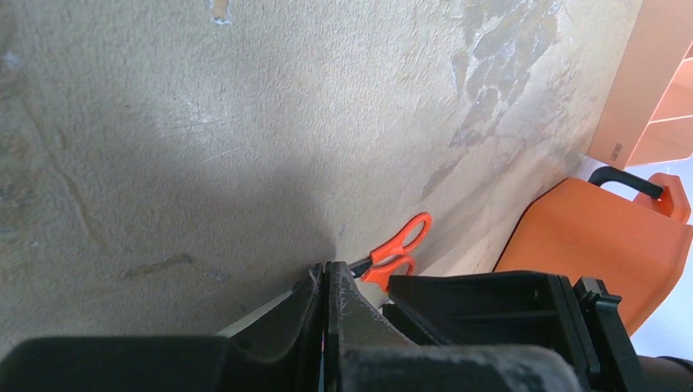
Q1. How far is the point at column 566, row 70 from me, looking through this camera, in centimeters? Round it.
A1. The point at column 566, row 70 has a depth from the camera of 25 cm.

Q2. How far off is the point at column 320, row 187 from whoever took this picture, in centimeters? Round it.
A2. Seen from the camera, the point at column 320, row 187 lies at a depth of 13 cm.

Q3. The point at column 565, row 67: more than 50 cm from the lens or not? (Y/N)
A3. N

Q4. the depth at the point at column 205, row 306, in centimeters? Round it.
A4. The picture puts the point at column 205, row 306 at a depth of 11 cm.

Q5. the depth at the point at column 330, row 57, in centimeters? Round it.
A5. The picture puts the point at column 330, row 57 at a depth of 10 cm.

